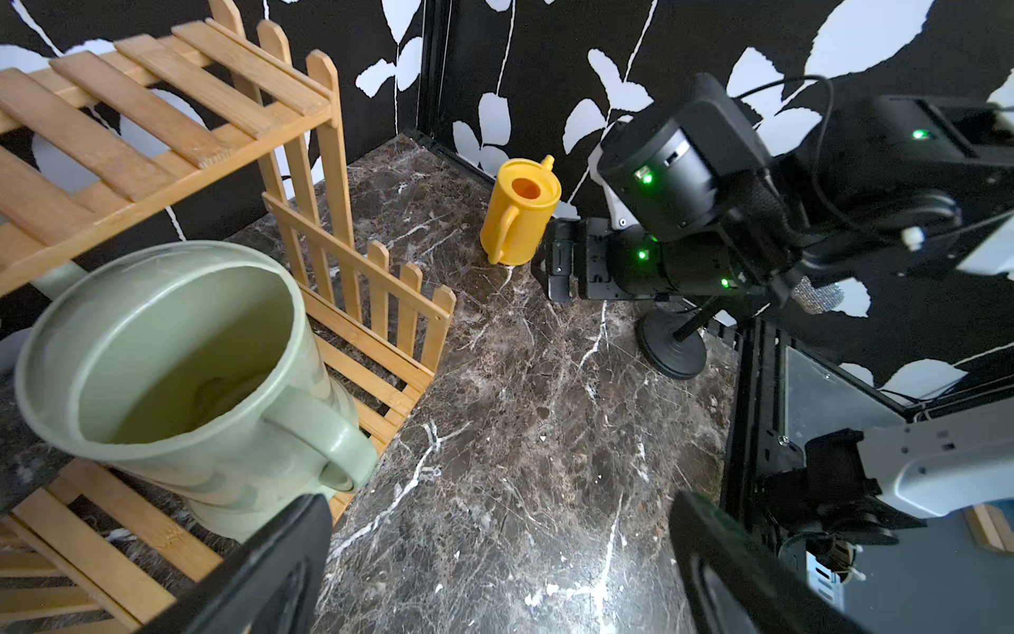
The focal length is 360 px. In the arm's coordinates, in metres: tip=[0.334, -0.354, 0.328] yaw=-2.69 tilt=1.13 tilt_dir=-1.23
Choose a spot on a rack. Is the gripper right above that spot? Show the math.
Rack: at (100, 82)
Going straight down, the gripper lands at: (425, 568)
Offset right in the image ≈ -0.202 m
Offset up in the image ≈ 0.176 m
Image right, in the arm's axes = (cos(yaw), sin(yaw)) = (cos(-2.69), sin(-2.69)) = (-0.900, -0.436)
Image up, in the arm's axes = (-sin(yaw), cos(yaw)) = (0.436, -0.900)
Move = offset right * image right + offset up * image up = -0.202 * (-0.900, -0.436) + 0.176 * (0.436, -0.900) = (0.259, -0.070) m
New position = tip + move = (0.334, -0.354) + (0.259, -0.070) = (0.593, -0.424) m
Length of the move = sqrt(0.259^2 + (-0.070)^2) = 0.268 m
Lined up (within 0.02 m)? 0.268 >= 0.02, so no
